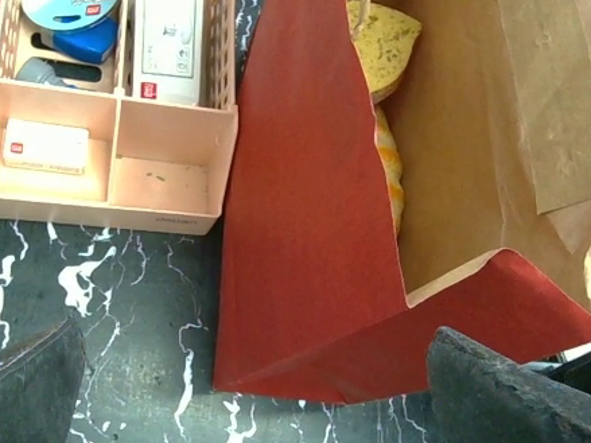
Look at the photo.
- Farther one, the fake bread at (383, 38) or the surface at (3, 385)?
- The fake bread at (383, 38)
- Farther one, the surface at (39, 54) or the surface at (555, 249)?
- The surface at (39, 54)
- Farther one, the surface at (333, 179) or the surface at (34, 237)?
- The surface at (34, 237)
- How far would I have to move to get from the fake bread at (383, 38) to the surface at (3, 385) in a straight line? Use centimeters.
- 40.3 cm
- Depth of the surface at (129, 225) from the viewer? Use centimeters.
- 44.5 cm
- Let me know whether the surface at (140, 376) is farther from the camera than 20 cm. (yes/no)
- Yes
